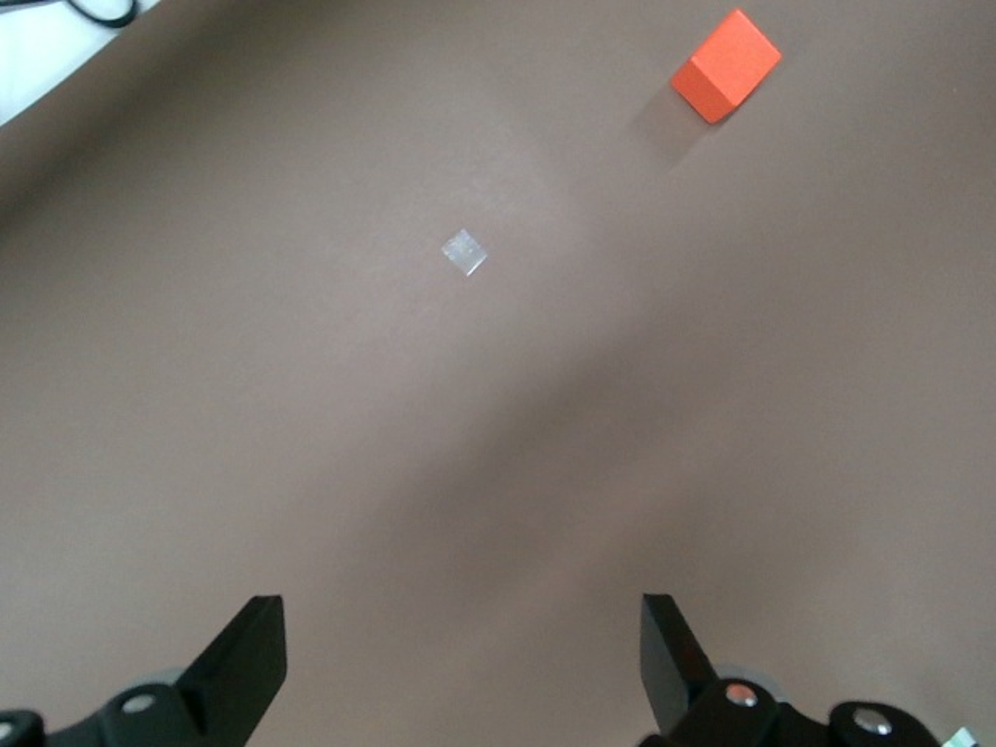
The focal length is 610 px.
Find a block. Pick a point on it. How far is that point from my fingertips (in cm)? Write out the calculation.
Where the fingertips would meet: at (464, 608), depth ~ 16.4 cm
Block: at (732, 63), depth ~ 43.4 cm
Ahead = object depth - fingertip depth = 43.4 - 16.4 = 27.0 cm
Right of the fingertips ~ 17.7 cm
Down from the fingertips ~ -29.3 cm
Straight-line distance = sqrt(ahead**2 + right**2 + down**2) = sqrt(27.0**2 + 17.7**2 + (-29.3)**2) = 43.6 cm
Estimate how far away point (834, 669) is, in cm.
54.8
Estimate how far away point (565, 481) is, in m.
0.512
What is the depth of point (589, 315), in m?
0.497
